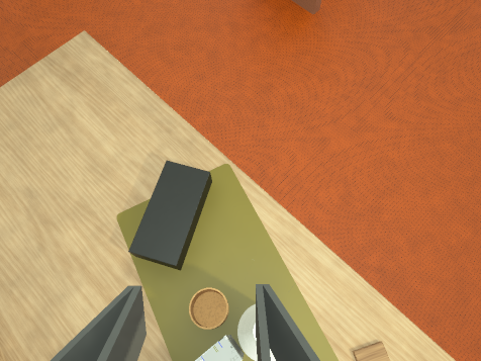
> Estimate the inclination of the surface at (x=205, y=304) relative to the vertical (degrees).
about 90°
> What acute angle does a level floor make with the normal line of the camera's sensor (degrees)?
about 67°
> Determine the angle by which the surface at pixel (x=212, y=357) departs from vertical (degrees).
about 90°
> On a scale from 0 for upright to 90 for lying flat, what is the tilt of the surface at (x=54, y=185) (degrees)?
about 90°
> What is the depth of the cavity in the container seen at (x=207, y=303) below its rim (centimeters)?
about 2.9 cm
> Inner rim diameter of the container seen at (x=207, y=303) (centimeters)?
about 5.1 cm
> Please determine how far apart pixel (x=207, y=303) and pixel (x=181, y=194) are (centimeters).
about 17.1 cm
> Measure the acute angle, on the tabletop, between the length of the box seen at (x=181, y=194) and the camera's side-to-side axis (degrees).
about 73°
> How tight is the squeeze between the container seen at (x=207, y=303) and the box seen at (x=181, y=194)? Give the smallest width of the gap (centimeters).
about 4.8 cm
